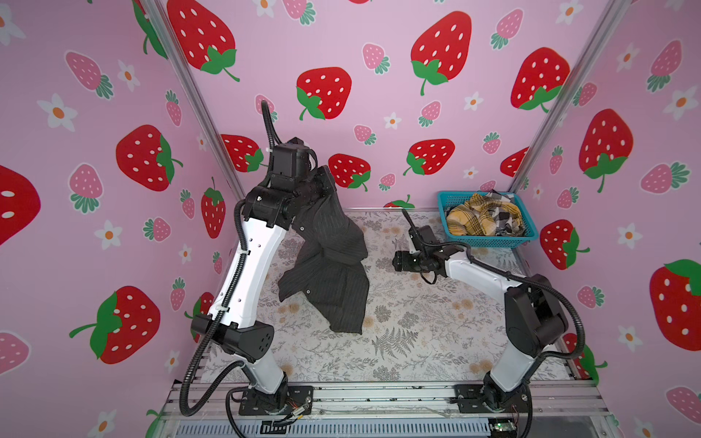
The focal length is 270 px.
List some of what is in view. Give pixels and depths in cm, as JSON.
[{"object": "yellow plaid shirt", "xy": [490, 213], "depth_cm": 108.5}, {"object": "teal plastic basket", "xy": [447, 199], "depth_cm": 117.3}]
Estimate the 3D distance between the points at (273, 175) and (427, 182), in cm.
81.1
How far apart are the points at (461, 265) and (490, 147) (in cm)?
64.7
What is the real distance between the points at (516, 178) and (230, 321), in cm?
117.2
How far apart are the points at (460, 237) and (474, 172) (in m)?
0.30
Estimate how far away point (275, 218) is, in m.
0.45
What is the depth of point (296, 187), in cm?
52.8
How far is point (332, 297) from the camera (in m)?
0.95
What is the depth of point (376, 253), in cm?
108.7
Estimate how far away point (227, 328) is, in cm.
41.9
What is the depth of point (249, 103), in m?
0.90
